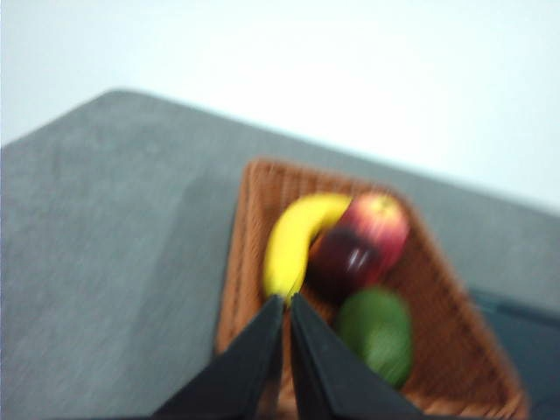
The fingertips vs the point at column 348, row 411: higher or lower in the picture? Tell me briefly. The fingertips are higher in the picture.
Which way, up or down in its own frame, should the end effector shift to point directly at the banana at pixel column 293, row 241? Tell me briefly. You'd move down.
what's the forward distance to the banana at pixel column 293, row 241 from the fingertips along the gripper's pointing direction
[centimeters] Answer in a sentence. Ignoring sideways offset, the banana at pixel column 293, row 241 is ahead of the fingertips along the tool axis by 21.3 centimeters.
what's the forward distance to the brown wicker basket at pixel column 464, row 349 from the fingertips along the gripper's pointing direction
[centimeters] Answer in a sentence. Ignoring sideways offset, the brown wicker basket at pixel column 464, row 349 is ahead of the fingertips along the tool axis by 13.5 centimeters.
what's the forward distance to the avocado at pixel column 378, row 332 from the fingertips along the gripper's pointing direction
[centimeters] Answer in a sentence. Ignoring sideways offset, the avocado at pixel column 378, row 332 is ahead of the fingertips along the tool axis by 11.5 centimeters.
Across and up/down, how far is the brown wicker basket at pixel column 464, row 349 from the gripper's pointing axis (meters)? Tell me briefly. Shift 0.130 meters right and 0.129 meters down.
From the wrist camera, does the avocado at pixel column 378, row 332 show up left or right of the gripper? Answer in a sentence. Measured against the claw, the avocado at pixel column 378, row 332 lies right.
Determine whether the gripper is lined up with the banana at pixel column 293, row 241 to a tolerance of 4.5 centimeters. nope
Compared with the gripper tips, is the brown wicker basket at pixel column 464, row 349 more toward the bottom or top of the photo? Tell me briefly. The brown wicker basket at pixel column 464, row 349 is nearer the bottom of the photo than the gripper tips.
